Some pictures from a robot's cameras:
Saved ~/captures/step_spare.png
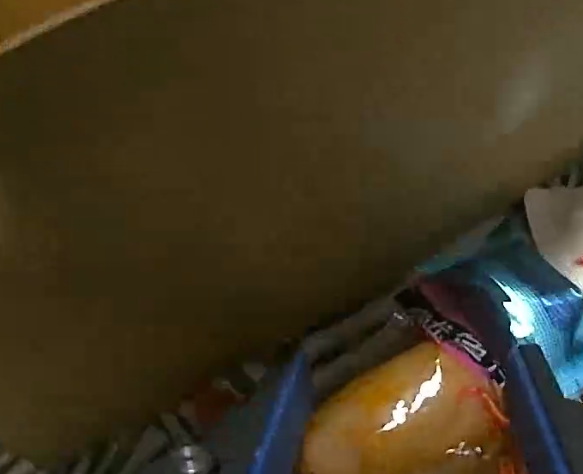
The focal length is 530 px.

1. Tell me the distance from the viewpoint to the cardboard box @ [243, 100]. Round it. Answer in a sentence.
The camera sees the cardboard box @ [243, 100] at a depth of 3 in.
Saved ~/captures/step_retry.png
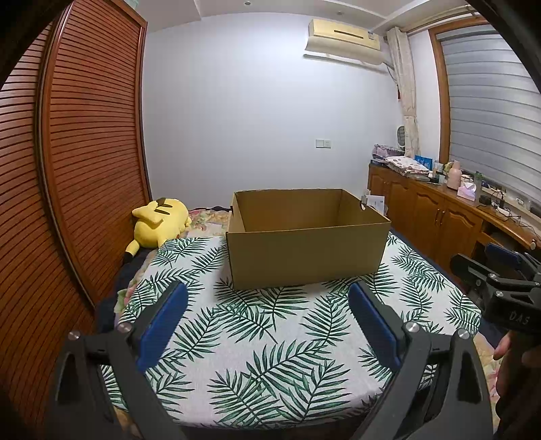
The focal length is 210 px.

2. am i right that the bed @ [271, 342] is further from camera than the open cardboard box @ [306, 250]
no
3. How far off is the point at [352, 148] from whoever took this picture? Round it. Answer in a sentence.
As far as I can tell, the point at [352, 148] is 83 in from the camera.
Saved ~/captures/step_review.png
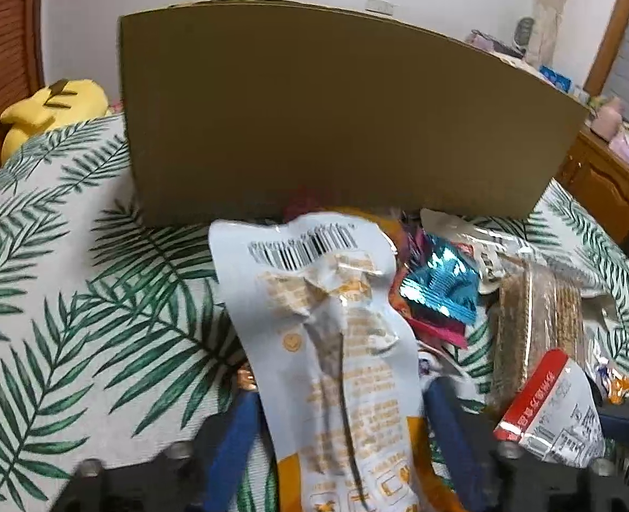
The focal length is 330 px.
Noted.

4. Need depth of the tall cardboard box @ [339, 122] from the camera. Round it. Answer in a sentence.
The tall cardboard box @ [339, 122] lies at roughly 6 in from the camera.
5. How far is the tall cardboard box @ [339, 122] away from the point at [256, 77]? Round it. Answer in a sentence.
Measured point to point, the tall cardboard box @ [339, 122] and the point at [256, 77] are 2 in apart.
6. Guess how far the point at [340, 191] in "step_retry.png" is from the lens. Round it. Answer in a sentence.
The z-distance from the camera to the point at [340, 191] in "step_retry.png" is 22 in.
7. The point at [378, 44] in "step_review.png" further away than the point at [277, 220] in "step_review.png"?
no
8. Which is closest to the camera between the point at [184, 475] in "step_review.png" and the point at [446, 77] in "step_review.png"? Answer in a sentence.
Between the point at [184, 475] in "step_review.png" and the point at [446, 77] in "step_review.png", the one more in the foreground is the point at [184, 475] in "step_review.png".
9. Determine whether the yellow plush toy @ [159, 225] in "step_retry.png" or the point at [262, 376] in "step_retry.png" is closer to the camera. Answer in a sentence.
Between the yellow plush toy @ [159, 225] in "step_retry.png" and the point at [262, 376] in "step_retry.png", the one more in the foreground is the point at [262, 376] in "step_retry.png".
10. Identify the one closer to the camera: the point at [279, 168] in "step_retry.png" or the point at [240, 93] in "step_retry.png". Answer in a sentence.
Out of the point at [279, 168] in "step_retry.png" and the point at [240, 93] in "step_retry.png", closest to the camera is the point at [240, 93] in "step_retry.png".
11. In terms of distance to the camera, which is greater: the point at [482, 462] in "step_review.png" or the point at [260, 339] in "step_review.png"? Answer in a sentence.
In terms of distance to the camera, between the point at [482, 462] in "step_review.png" and the point at [260, 339] in "step_review.png" the larger belongs to the point at [260, 339] in "step_review.png".
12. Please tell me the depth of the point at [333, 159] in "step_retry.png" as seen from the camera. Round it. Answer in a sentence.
Relative to the camera, the point at [333, 159] in "step_retry.png" sits at a depth of 84 in.
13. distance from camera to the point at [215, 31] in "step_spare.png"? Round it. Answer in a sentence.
Looking through the camera, the point at [215, 31] in "step_spare.png" is about 3 in away.
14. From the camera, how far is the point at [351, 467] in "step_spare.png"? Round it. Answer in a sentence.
From the lens, the point at [351, 467] in "step_spare.png" is about 4 in away.
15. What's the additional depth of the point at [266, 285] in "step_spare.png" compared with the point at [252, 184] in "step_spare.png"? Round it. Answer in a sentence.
The distance from the camera to the point at [266, 285] in "step_spare.png" exceeds that to the point at [252, 184] in "step_spare.png" by 1 in.
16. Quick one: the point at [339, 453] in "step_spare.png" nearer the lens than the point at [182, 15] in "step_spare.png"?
no
